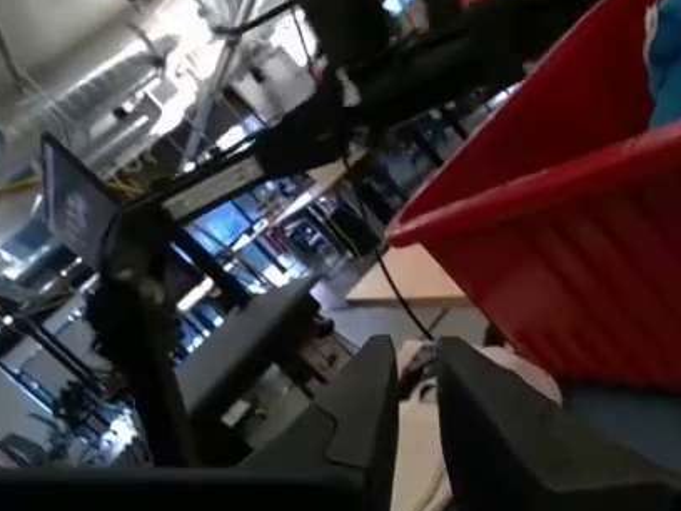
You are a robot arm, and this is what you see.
[request] Find the distance between point (232, 166) and the camera. In mm, please. Tell me briefly.
[reply] In this image, the depth of point (232, 166) is roughly 484mm.
[request] What is the distance between the camera and point (428, 0)? In mm, please. Tell me briefly.
[reply] From the viewpoint of this photo, point (428, 0) is 431mm away.
[request] What's the distance from my viewpoint to point (389, 121)? In mm, please. Tell me briefly.
[reply] The depth of point (389, 121) is 464mm.
[request] Work out how far point (206, 443) is from the camera's viewpoint. In mm, please. Tell me briefly.
[reply] Measured from the camera, point (206, 443) is 963mm away.
[request] depth of point (544, 60)
In mm, please. Tell me briefly.
[reply] The z-distance from the camera to point (544, 60) is 575mm.
[request] closer one? point (282, 453) / point (534, 259)
Tell me briefly.
[reply] Looking at point (282, 453) and point (534, 259), what sits nearer the lens is point (282, 453).
[request] Now find how far point (389, 121) is from point (428, 0). In mm, please. Tell me briefly.
[reply] The direct distance between point (428, 0) and point (389, 121) works out to 98mm.
